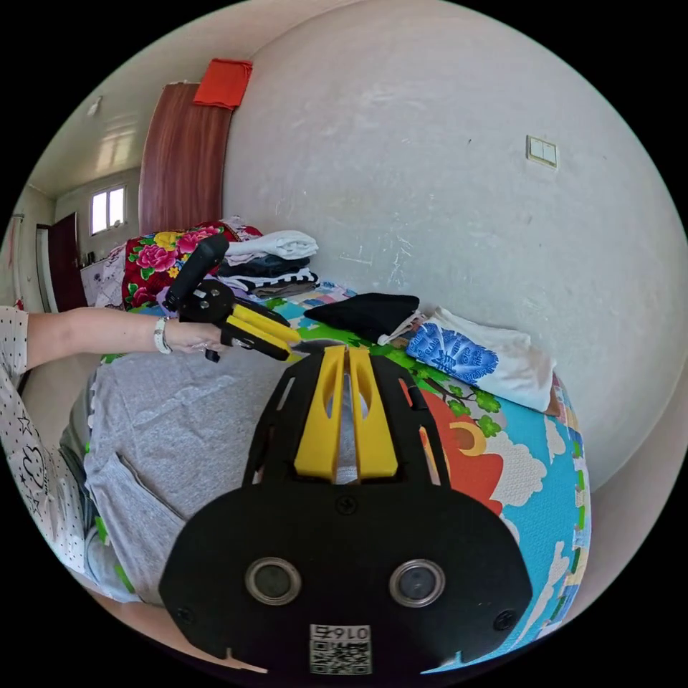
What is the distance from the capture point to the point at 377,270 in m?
0.948

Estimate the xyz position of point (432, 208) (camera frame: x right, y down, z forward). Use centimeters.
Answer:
(35.6, -57.3, 66.3)

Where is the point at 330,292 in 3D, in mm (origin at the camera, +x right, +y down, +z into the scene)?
(-86, -307, 1070)

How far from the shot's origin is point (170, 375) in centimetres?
38.5

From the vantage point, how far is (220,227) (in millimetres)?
1109

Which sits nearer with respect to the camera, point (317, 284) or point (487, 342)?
point (487, 342)

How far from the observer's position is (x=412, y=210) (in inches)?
28.14

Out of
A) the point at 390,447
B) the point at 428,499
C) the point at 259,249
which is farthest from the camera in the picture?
the point at 259,249

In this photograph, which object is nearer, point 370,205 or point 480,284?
point 480,284

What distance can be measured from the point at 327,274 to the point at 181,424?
1056 millimetres

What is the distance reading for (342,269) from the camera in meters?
1.070

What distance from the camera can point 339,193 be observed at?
866 mm

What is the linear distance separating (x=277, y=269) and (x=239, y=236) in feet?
2.020

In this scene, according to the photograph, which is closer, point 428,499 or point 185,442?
point 428,499

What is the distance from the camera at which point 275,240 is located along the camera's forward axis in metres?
0.739

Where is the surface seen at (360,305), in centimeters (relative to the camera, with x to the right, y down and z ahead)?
(5.4, -15.7, 71.4)

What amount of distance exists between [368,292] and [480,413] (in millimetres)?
807

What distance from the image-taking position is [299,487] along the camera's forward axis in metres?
0.049

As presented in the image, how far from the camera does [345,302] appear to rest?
2.487 ft

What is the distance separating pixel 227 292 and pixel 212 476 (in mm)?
265

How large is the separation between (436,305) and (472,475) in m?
0.740

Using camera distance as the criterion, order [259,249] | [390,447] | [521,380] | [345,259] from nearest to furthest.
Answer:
[390,447]
[521,380]
[259,249]
[345,259]

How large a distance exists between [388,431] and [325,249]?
46.52 inches
